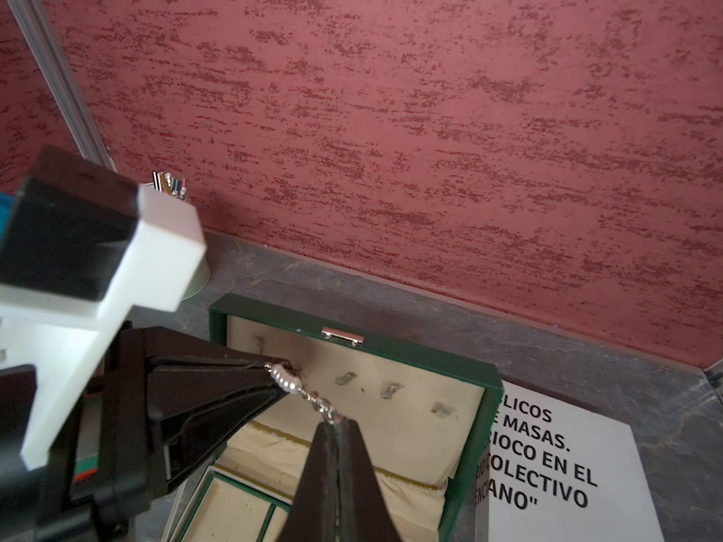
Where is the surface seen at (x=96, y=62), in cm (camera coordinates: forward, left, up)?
(49.1, 47.2, 34.6)

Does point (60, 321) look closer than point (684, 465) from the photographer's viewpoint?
Yes

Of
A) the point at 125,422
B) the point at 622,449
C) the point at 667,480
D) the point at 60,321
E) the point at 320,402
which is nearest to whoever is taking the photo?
the point at 60,321

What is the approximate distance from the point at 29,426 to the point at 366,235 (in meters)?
0.502

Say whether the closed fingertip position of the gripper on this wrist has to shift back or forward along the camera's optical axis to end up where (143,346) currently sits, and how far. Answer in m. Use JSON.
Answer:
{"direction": "forward", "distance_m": 0.036}

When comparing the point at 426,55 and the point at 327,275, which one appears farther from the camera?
the point at 327,275

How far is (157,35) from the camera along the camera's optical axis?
0.438 m

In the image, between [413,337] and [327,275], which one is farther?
[327,275]

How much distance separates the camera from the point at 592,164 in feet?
1.349

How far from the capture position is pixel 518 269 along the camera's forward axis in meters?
0.533

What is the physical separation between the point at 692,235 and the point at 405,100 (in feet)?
1.344

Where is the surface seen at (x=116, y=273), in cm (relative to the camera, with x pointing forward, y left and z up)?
(8.3, 7.3, -0.1)

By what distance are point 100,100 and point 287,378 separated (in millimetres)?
694

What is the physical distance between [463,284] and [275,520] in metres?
0.445

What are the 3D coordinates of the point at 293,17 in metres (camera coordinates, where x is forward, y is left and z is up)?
(0.381, 0.089, 0.306)

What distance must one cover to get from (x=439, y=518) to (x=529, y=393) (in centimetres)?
20.4

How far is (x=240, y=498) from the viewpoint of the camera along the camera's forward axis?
0.291m

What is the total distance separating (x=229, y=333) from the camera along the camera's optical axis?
0.269 m

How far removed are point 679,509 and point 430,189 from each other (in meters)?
0.457

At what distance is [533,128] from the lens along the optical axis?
40.0 cm

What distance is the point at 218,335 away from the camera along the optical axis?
261 millimetres

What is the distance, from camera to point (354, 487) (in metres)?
0.069

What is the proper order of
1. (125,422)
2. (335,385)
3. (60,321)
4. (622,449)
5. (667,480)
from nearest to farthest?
1. (60,321)
2. (125,422)
3. (335,385)
4. (622,449)
5. (667,480)

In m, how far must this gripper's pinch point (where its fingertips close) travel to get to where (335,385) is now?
0.178

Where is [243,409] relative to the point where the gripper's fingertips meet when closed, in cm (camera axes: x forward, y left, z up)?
(6.9, 5.8, -2.3)

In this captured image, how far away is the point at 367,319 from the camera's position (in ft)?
1.703

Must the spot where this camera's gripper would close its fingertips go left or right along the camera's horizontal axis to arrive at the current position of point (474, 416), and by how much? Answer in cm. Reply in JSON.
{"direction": "right", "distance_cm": 9.3}
